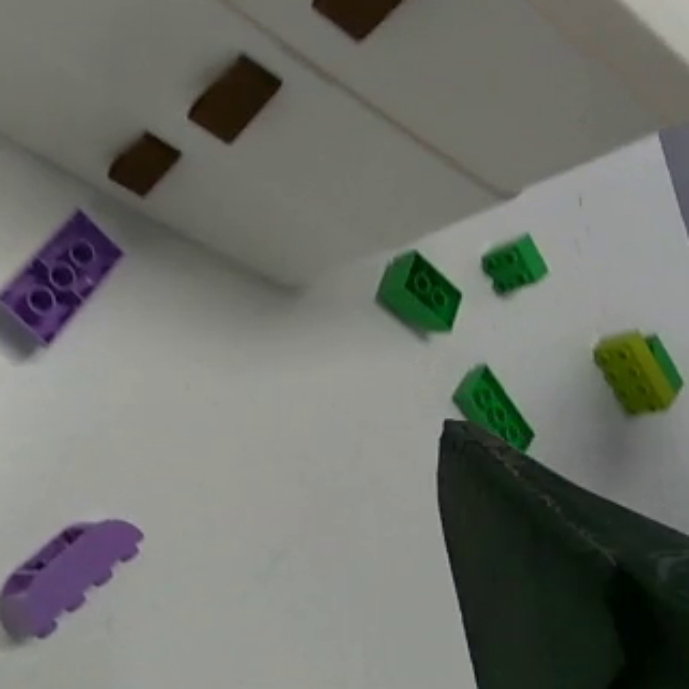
**Question:** If the gripper always grabs whichever remaining object is closest to the camera, would it grab the purple lego located at x=48, y=587 earlier than the green brick located at x=415, y=292? Format: JSON
**Answer:** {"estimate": "yes"}

**Question:** Would a rightward sideways sweep of the gripper, in the camera's view, be the direction that could clip the green brick located at x=415, y=292? Format: JSON
**Answer:** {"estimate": "yes"}

**Question:** In the camera view, does sliding the purple lego located at x=48, y=587 away from the green brick located at x=415, y=292 mean moving it right or left? Format: JSON
**Answer:** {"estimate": "left"}

**Question:** Moving sideways at a steady speed, the purple lego located at x=48, y=587 would exit the picture slowest by heading which way, right or left? Format: JSON
**Answer:** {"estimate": "right"}

